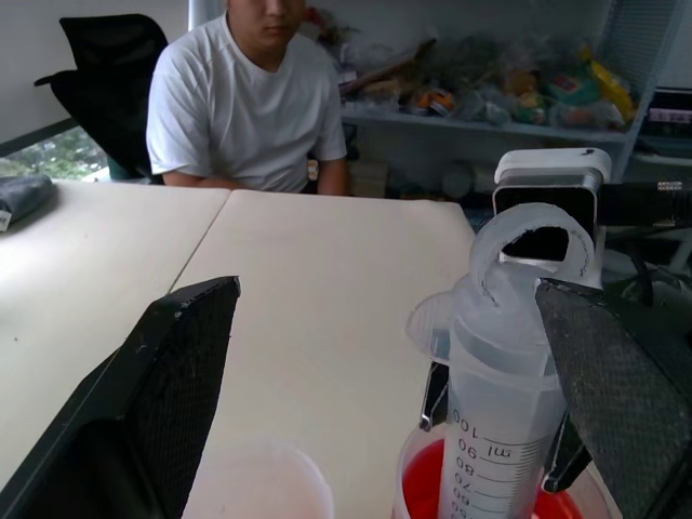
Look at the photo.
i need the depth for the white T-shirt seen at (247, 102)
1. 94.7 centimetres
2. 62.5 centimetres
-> 1
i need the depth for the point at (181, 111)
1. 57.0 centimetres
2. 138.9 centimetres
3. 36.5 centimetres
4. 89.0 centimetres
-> 4
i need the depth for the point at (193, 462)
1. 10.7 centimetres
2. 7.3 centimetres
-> 2
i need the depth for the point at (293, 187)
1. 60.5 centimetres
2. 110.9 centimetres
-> 2
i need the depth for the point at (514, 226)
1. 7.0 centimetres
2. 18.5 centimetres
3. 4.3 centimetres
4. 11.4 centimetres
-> 4
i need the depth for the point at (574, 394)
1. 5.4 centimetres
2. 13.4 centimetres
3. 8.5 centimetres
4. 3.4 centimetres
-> 3
